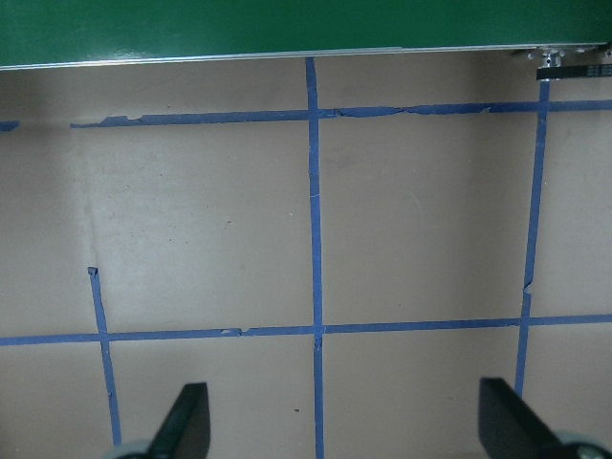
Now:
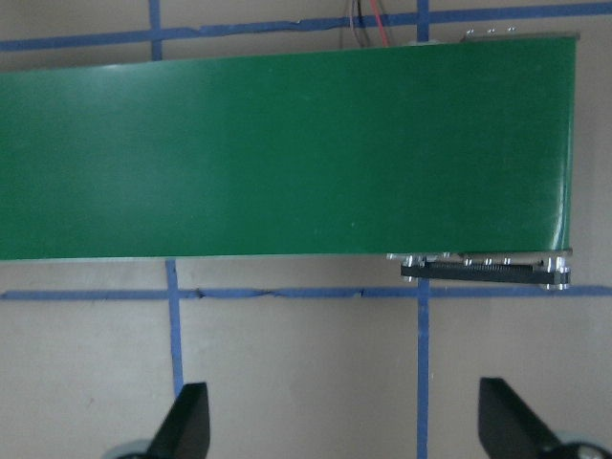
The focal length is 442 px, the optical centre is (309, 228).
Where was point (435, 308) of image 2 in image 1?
[552, 121]
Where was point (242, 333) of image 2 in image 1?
[378, 150]
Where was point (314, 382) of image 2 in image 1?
[442, 194]
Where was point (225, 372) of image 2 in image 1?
[360, 188]
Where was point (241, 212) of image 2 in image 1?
[420, 3]
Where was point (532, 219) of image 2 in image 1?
out of view
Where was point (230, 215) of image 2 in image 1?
[410, 6]
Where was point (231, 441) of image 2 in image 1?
[363, 254]
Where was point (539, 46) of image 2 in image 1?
out of view
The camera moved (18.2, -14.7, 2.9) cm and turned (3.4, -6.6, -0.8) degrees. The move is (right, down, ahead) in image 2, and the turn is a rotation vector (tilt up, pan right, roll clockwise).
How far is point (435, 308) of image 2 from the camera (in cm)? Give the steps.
In image 1: (552, 121)
Lens distortion: small
With the camera's turn undone = (552, 121) rotated by (-3.4, 6.6, 0.8) degrees = (621, 146)
Disparity in x = 621 - 435 = 186 px
Pixels from centre = 621 - 309 = 312 px
Depth = (focal length * move right - pixels from centre * move ahead) / disparity = (442 * 18.2 - 312 * 2.9) / 186 = (8044.4 - 904.8) / 186 = 7139.6 / 186 = 38.4 cm
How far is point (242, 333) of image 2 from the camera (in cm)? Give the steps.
In image 1: (378, 150)
Lens distortion: small
With the camera's turn undone = (378, 150) rotated by (-3.4, 6.6, 0.8) degrees = (431, 177)
Disparity in x = 431 - 242 = 189 px
Pixels from centre = 431 - 309 = 122 px
Depth = (focal length * move right - pixels from centre * move ahead) / disparity = (442 * 18.2 - 122 * 2.9) / 189 = (8044.4 - 353.8) / 189 = 7690.6 / 189 = 40.7 cm
